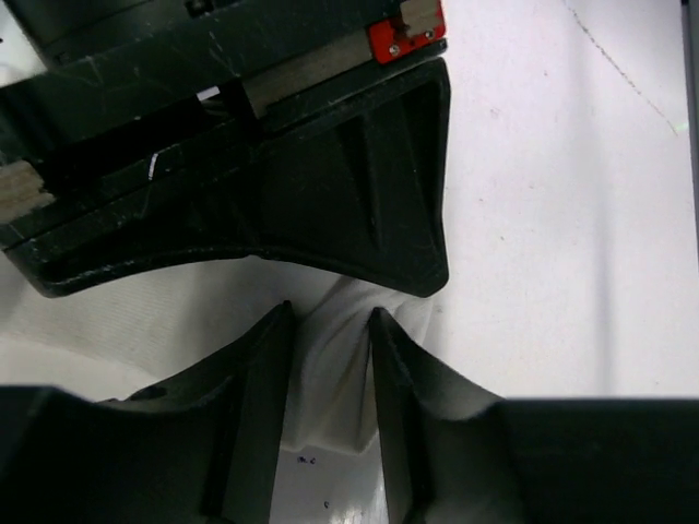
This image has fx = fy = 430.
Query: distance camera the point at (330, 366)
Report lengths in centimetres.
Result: 14.7 cm
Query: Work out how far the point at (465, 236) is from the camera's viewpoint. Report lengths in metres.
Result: 0.182 m
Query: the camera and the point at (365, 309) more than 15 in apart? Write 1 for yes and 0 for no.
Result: 0
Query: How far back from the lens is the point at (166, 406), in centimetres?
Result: 6.4 cm
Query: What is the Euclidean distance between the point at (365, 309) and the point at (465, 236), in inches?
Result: 2.3 in
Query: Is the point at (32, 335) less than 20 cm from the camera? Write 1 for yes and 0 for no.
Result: 1
